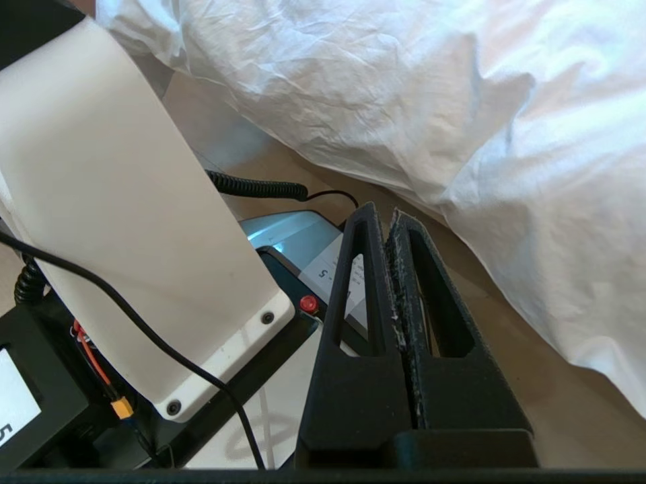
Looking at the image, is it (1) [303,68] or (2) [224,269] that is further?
(1) [303,68]

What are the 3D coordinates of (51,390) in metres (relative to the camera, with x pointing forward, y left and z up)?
(0.330, 0.196, -0.108)

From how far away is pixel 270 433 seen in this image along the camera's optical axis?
34.0 centimetres

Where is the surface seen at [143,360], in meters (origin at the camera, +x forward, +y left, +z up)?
(0.295, 0.117, -0.078)

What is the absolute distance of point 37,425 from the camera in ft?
1.048

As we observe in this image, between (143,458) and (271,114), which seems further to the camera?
(271,114)

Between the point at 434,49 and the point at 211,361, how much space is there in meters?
0.324

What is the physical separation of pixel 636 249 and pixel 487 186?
0.124 meters

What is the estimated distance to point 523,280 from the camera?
0.399 metres

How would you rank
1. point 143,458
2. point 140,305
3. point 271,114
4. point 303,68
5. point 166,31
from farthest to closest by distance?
point 166,31, point 271,114, point 303,68, point 143,458, point 140,305

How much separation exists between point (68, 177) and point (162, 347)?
110 millimetres

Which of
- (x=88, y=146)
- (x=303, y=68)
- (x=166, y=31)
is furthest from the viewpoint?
(x=166, y=31)

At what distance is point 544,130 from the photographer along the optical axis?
12.99 inches

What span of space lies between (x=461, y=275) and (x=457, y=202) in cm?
51.7

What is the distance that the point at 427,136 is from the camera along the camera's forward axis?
41.1 cm

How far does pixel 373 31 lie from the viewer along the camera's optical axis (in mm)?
414

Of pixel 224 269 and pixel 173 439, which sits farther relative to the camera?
pixel 173 439

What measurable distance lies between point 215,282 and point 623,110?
31.7cm

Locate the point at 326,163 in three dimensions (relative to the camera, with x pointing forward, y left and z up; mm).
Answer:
(596, -5, 107)

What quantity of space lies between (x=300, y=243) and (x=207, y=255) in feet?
1.408

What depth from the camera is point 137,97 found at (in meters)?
0.194

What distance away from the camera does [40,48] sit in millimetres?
182

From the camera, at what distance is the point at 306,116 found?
1.726 feet
